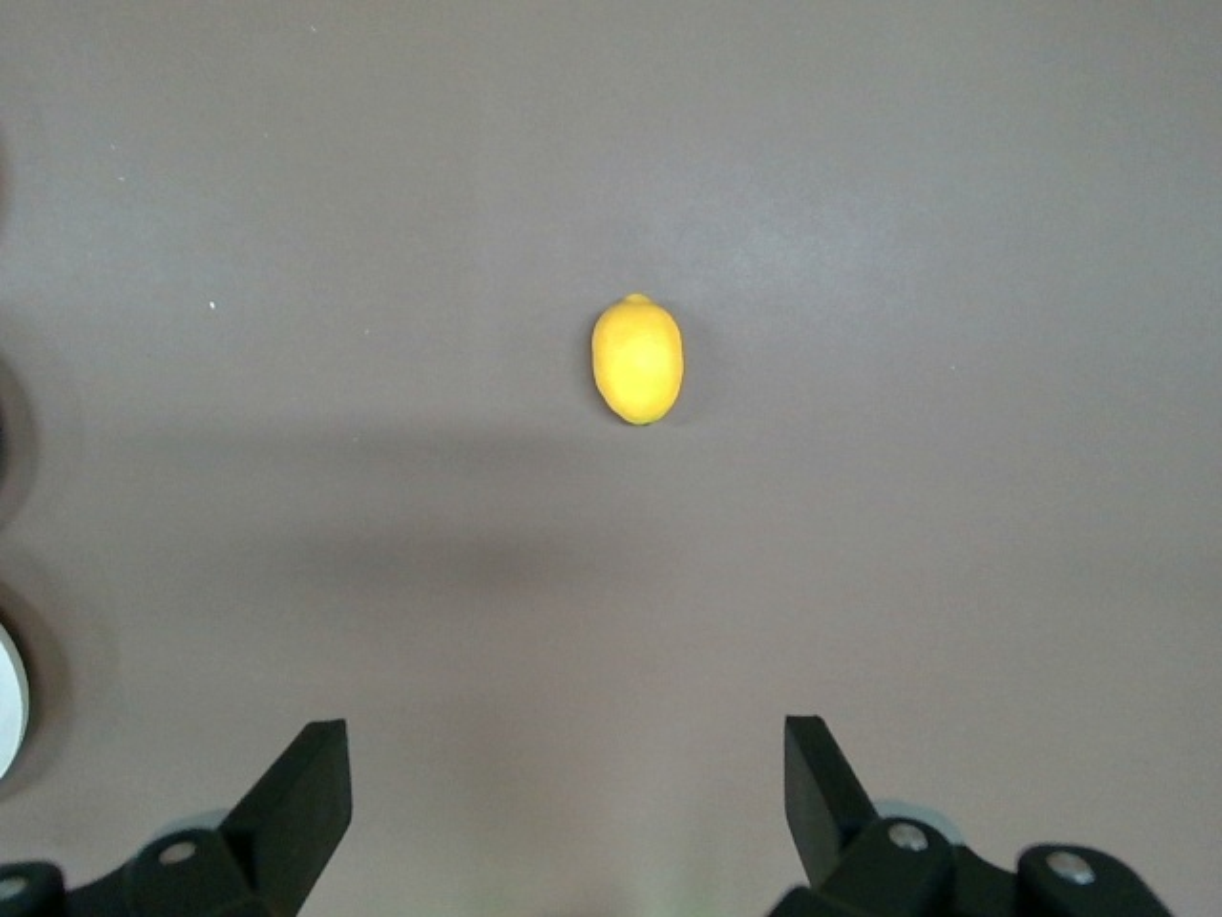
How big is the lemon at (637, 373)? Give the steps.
True size ≈ 9.0 cm
Opposite edges: (637, 295), (637, 425)
Apparent size = 425 − 295 = 130 px
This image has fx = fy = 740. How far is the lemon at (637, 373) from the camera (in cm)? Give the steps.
Depth = focal length × true size ÷ apparent size = 740 × 9.0 ÷ 130 = 51.2 cm
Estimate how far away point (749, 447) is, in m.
0.563
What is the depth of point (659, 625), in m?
0.590
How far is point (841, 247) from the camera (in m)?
0.536
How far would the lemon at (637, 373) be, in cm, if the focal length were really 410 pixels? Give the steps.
Depth = focal length × true size ÷ apparent size = 410 × 9.0 ÷ 130 = 28.4 cm
